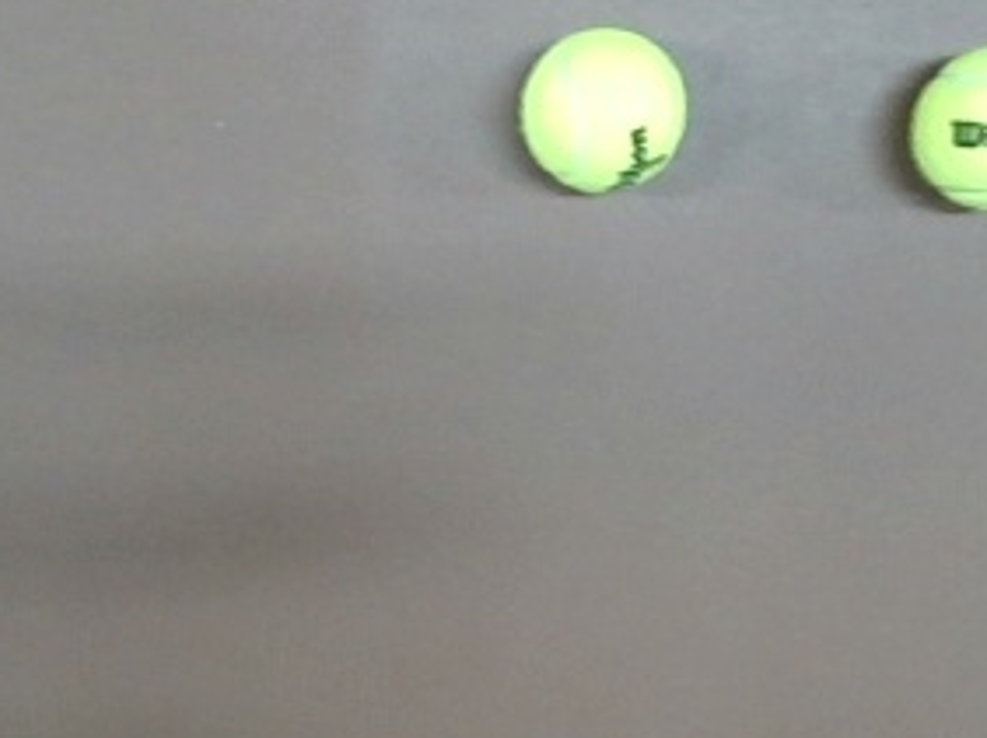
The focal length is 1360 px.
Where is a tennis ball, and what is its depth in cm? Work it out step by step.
Position in the image: (603, 96)
Edge pixels: (523, 111), (684, 111)
Apparent size = 684 - 523 = 161 px
True size ≈ 6.5 cm
Distance from the camera = focal length * true size / apparent size = 1360 * 6.5 / 161 = 54.9 cm
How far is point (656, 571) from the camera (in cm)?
63.7
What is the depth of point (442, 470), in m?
0.63
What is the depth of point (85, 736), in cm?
64.8
